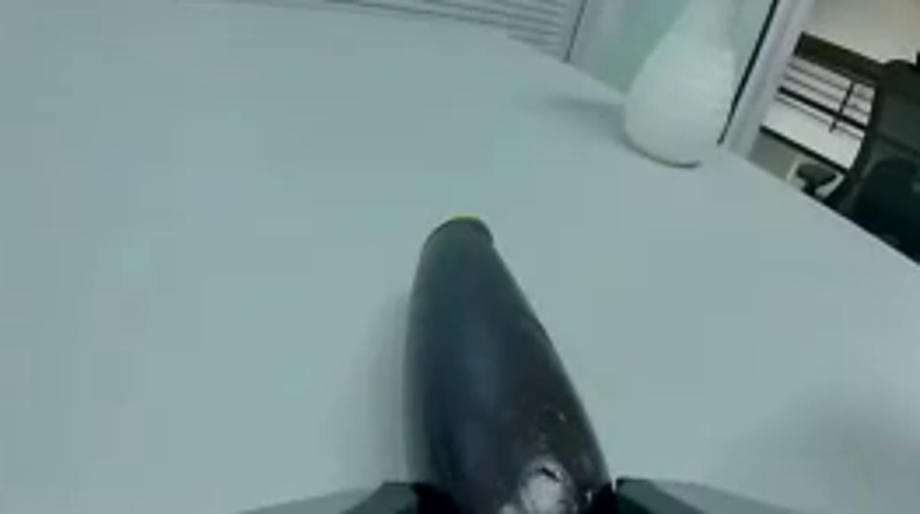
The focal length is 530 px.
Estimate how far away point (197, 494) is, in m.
0.132
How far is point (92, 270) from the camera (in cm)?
19.0
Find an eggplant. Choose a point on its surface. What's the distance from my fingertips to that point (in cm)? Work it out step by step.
Where the fingertips would meet: pixel (568, 473), depth ≈ 11.0 cm
Eggplant: pixel (477, 358), depth ≈ 11.1 cm
Ahead = object depth - fingertip depth = 11.1 - 11.0 = 0.1 cm
Right of the fingertips ≈ -2.0 cm
Down from the fingertips ≈ -2.6 cm
Total distance = sqrt(ahead^2 + right^2 + down^2) = sqrt(0.1^2 + (-2.0)^2 + (-2.6)^2) = 3.3 cm
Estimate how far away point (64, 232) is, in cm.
20.3
